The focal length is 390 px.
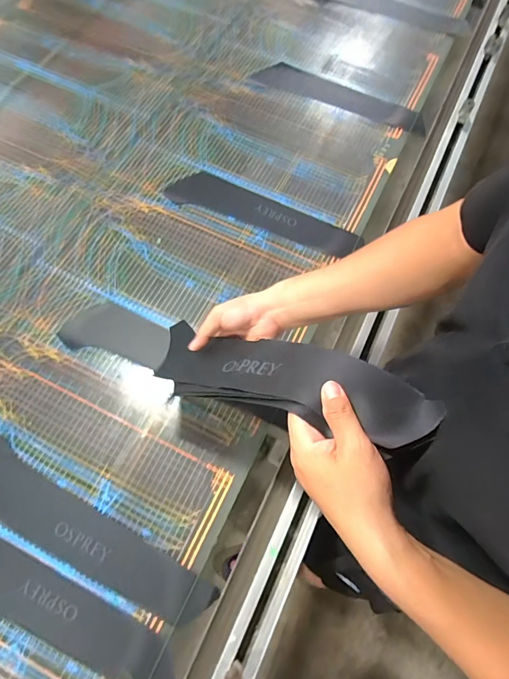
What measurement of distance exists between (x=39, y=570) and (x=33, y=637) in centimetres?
8.1

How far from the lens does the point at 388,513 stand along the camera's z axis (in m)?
0.297

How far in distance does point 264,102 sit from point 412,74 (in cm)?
43.2

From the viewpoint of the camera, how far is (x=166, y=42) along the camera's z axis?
1031 millimetres

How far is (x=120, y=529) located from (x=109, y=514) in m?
0.030

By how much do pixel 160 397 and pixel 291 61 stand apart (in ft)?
3.125

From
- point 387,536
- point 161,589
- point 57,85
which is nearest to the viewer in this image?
point 387,536

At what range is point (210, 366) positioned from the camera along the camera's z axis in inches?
19.42

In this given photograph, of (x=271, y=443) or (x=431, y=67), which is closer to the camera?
(x=271, y=443)

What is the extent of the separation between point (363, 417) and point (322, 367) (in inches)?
2.73

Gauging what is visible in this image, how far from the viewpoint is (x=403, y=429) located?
33.7 cm

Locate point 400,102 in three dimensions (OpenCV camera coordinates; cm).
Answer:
(37.1, -60.3, 96.9)

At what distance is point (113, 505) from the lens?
61.1 centimetres

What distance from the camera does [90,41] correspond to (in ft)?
3.358

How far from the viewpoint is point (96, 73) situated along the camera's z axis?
95.7 centimetres

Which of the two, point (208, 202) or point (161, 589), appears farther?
point (208, 202)

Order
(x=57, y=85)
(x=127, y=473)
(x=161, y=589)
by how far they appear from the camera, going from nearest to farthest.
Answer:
(x=161, y=589), (x=127, y=473), (x=57, y=85)

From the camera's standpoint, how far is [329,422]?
332mm

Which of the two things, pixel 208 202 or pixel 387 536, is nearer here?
pixel 387 536

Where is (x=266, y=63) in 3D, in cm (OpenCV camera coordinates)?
(3.2, -72.9, 102.1)

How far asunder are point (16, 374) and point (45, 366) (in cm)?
4.8

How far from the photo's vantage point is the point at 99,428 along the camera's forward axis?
0.654m

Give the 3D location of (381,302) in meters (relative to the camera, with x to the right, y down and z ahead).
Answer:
(0.158, -0.045, 0.477)
